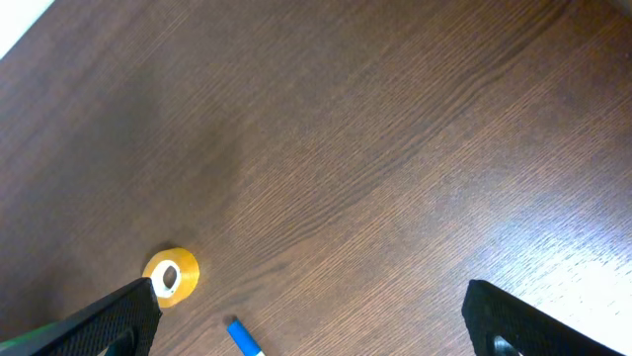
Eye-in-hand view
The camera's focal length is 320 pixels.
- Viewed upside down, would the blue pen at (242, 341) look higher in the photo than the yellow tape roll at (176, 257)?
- yes
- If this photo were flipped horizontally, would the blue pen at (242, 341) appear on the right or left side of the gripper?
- right
